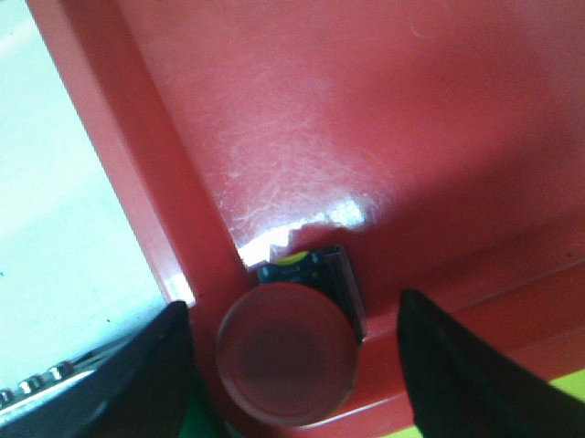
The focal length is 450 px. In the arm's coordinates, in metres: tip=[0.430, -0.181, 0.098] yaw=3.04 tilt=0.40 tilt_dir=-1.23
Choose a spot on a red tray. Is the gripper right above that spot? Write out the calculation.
Red tray: pixel (407, 131)
Where the gripper would land: (301, 331)
Offset right in the picture ≈ 0.032 m
Offset up in the picture ≈ 0.063 m
Picture right, in the arm's axes = (cos(yaw), sin(yaw)) = (cos(3.04), sin(3.04)) = (-0.995, 0.101)
Picture up, in the arm's axes = (-sin(yaw), cos(yaw)) = (-0.101, -0.995)
Move = offset right × picture right + offset up × picture up = 0.032 × (-0.995, 0.101) + 0.063 × (-0.101, -0.995) = (-0.038, -0.059) m
Target = tip + move = (0.430, -0.181) + (-0.038, -0.059) = (0.392, -0.240) m
Distance to move = √((-0.038)² + (-0.059)²) = 0.070 m
Lined up (within 0.02 m)? 0.070 ≥ 0.02, so no
